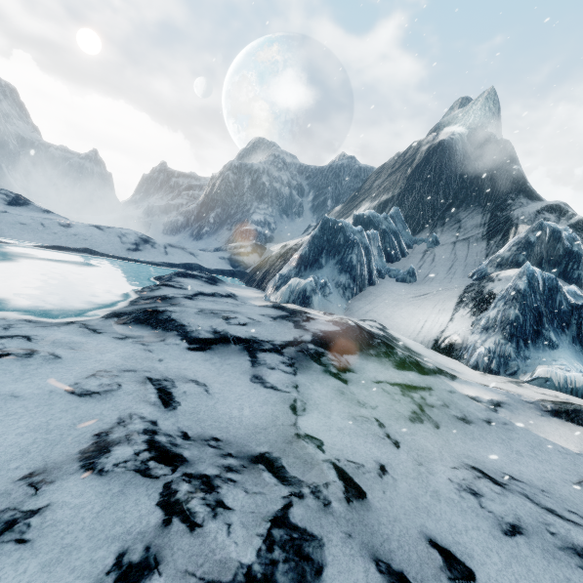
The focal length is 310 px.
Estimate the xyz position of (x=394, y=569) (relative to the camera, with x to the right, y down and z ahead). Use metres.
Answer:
(1.10, 2.99, 3.44)

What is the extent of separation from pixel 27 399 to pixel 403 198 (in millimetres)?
39760

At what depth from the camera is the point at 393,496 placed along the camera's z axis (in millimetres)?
4748

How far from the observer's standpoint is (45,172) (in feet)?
250

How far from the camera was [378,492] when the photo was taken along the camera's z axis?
15.5 feet

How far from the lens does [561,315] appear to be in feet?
55.1

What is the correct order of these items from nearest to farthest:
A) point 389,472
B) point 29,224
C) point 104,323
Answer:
point 389,472 → point 104,323 → point 29,224

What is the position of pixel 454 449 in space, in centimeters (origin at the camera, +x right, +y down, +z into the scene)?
(351, 340, 686)

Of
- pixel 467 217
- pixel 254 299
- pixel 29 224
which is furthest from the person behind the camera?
pixel 467 217

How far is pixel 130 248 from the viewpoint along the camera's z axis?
35381 millimetres

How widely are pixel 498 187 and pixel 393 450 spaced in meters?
40.7

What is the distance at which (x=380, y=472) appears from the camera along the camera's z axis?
17.2 ft

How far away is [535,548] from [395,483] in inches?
74.8

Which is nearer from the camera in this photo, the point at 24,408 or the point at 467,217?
the point at 24,408

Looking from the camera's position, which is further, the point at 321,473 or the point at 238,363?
the point at 238,363

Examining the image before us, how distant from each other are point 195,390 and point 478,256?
30.2 m

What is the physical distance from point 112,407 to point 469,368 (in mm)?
15060

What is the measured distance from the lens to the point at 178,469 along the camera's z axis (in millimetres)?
3893

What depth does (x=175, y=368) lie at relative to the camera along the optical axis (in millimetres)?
7534

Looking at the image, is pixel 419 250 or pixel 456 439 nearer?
pixel 456 439

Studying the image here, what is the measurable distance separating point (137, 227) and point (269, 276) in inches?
1911

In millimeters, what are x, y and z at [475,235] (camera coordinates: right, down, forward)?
(18742, -5750, 32097)

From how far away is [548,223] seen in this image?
2428cm
